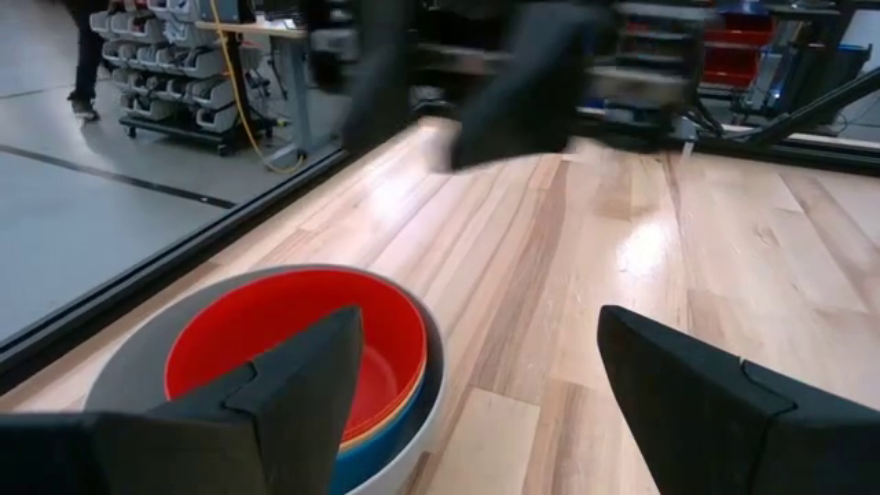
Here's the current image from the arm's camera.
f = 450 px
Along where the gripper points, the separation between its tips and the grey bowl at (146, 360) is 3.3 inches.
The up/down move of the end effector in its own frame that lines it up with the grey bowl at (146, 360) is 2.6 inches down.
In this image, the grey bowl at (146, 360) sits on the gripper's left.
